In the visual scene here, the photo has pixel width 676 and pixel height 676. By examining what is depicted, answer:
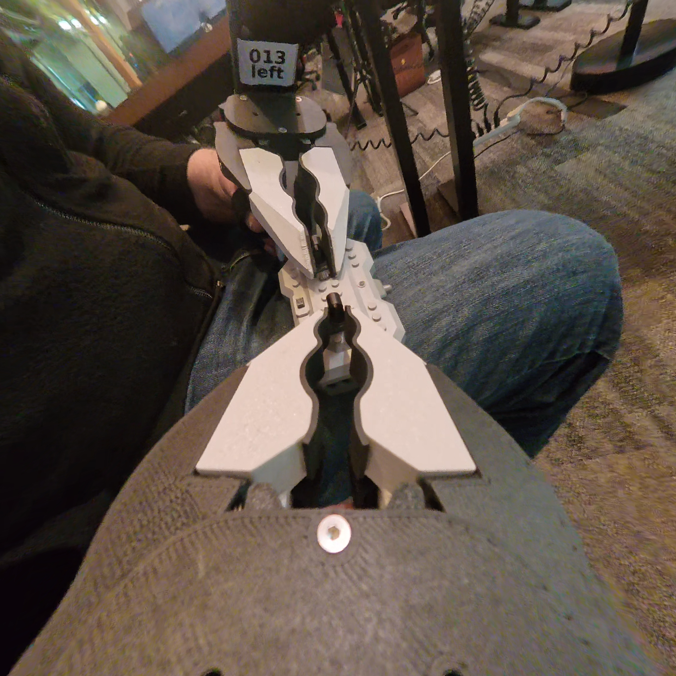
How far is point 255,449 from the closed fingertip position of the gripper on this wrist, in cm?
9.7

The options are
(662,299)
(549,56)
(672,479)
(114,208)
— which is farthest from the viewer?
(549,56)

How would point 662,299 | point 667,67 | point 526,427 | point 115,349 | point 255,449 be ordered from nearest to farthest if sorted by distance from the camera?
point 255,449
point 115,349
point 526,427
point 662,299
point 667,67

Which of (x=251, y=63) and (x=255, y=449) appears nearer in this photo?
(x=255, y=449)

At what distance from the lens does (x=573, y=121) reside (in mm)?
1210

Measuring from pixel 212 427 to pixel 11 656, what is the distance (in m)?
0.188

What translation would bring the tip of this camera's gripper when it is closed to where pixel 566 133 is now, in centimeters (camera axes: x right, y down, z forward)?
(95.6, -84.0, 103.4)

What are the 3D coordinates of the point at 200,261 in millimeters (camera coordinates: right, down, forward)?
(-126, -71, 260)

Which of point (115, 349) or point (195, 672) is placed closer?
point (195, 672)

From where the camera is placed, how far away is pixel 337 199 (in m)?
0.183

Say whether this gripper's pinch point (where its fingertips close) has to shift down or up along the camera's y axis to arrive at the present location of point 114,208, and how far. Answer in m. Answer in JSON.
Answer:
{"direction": "up", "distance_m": 0.069}

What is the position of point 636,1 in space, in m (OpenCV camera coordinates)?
(1.137, -1.284, 1.082)

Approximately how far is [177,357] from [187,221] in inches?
7.09

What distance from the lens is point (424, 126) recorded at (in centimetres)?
176.9

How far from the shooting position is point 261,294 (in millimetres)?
247

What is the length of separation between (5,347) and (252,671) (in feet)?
0.552

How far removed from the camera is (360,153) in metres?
1.960

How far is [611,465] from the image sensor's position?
0.587 m

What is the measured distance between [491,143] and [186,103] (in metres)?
1.416

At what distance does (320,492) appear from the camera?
17.9 centimetres

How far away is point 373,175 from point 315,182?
5.813 ft

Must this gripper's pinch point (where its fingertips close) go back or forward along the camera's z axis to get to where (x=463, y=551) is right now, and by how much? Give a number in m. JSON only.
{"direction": "back", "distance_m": 0.105}

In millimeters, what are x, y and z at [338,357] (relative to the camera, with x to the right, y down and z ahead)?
(0, 10, 146)

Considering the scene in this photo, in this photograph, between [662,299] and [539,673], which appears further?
[662,299]

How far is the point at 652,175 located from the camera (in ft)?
2.982

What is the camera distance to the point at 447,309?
180mm

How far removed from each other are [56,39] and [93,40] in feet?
1.519
